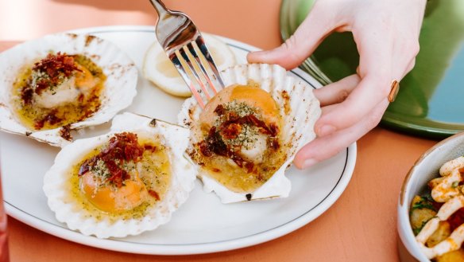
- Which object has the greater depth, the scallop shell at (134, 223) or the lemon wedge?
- the lemon wedge
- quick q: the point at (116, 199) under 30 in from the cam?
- yep
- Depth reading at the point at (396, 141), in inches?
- 22.2 in
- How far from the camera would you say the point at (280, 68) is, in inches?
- 22.1 in
